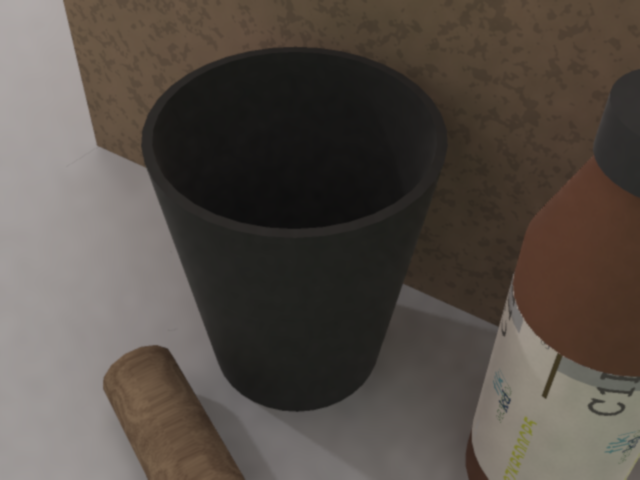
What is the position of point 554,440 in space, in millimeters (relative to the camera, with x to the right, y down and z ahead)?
(61, 52, 208)

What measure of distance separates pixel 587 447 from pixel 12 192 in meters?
0.26

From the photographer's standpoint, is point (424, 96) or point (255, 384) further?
point (255, 384)

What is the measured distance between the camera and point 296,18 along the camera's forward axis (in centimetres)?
26.1

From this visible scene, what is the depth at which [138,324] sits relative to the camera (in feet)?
0.98

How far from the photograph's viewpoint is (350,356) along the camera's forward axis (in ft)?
0.83

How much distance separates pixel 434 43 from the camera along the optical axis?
23.8 cm

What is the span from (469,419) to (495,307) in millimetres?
45

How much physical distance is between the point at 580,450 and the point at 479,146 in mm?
97

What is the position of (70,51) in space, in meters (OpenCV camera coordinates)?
(-0.132, -0.100, 0.427)

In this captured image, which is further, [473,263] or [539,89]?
[473,263]

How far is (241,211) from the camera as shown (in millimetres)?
282

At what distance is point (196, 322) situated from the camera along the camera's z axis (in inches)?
11.81

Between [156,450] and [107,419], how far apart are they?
0.04m

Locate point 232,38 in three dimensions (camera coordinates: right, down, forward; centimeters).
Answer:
(-3.1, -7.1, 28.2)

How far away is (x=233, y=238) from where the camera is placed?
200 mm

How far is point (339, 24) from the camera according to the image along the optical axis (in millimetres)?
253

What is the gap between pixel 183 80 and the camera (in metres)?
0.24

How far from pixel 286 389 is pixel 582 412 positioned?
0.325 ft

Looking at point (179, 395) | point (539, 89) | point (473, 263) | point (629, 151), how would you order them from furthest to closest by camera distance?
point (473, 263), point (179, 395), point (539, 89), point (629, 151)

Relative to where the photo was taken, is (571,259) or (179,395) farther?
(179,395)

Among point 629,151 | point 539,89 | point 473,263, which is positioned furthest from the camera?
point 473,263

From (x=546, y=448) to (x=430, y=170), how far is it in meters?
0.08
